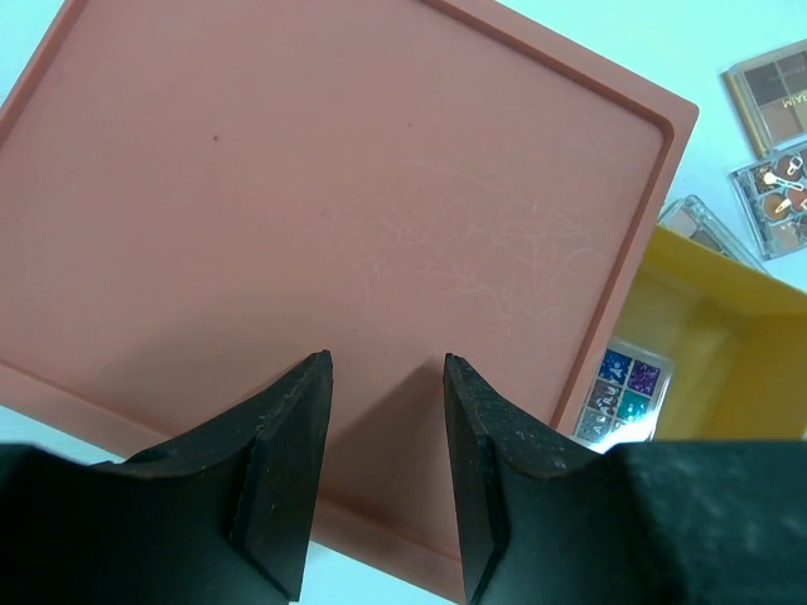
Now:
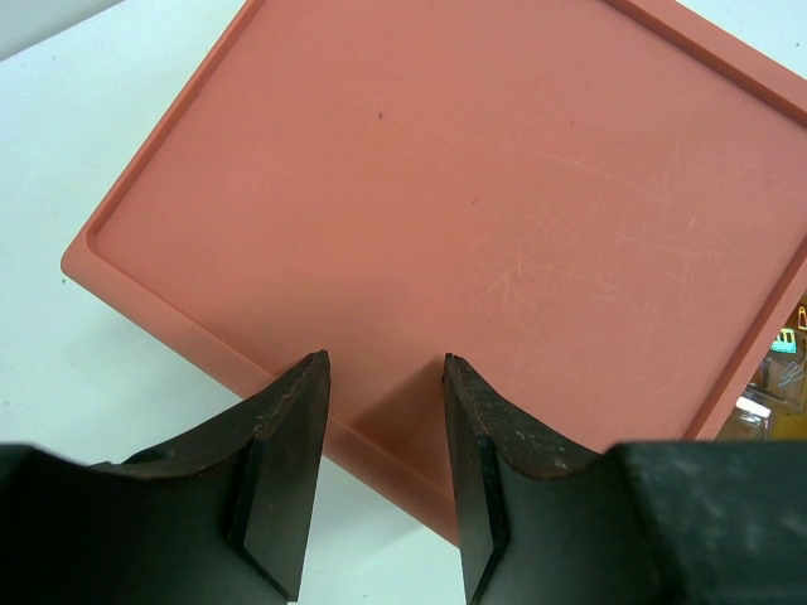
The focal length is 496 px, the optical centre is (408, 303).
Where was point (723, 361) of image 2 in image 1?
moved
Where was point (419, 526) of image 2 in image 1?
hidden
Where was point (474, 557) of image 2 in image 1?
on the gripper
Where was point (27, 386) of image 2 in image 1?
out of view
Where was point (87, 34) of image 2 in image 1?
out of view
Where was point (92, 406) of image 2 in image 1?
out of view
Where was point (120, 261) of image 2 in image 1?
out of view
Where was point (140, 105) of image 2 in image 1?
out of view
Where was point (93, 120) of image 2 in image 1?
out of view
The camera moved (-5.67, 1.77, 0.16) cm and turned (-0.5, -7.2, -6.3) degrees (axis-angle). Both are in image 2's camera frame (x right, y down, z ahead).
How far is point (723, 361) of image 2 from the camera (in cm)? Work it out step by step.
Same point in image 1: it moved, so can't triangulate
Depth ≈ 14.9 cm
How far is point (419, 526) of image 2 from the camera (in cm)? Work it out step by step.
Same point in image 1: hidden, so can't triangulate
Depth ≈ 28.8 cm
